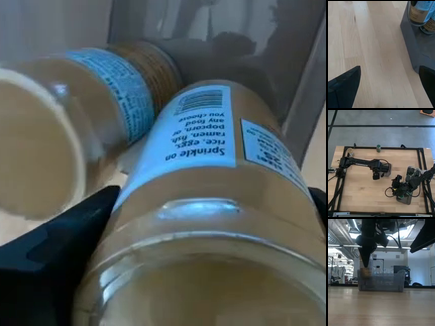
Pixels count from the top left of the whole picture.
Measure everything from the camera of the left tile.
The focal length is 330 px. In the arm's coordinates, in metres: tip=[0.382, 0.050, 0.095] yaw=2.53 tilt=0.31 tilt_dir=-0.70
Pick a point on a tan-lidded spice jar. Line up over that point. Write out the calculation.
Tan-lidded spice jar: pixel (211, 214)
Where the gripper would land: (211, 205)
Offset right in the picture ≈ 0.009 m
Offset up in the picture ≈ 0.021 m, after correcting for the viewing angle (in raw pixels, the point is below the landing spot)
Picture right, in the arm's axes = (cos(yaw), sin(yaw)) = (cos(2.53), sin(2.53)) = (-0.819, 0.574)
Picture up, in the arm's axes = (-sin(yaw), cos(yaw)) = (-0.574, -0.819)
Move = offset right × picture right + offset up × picture up = 0.009 × (-0.819, 0.574) + 0.021 × (-0.574, -0.819) = (-0.019, -0.012) m
Target = tip + move = (0.382, 0.050) + (-0.019, -0.012) = (0.363, 0.038) m
Distance to move = √((-0.019)² + (-0.012)²) = 0.022 m
Lined up before moving (within 0.02 m)? 0.022 ≥ 0.02, so no
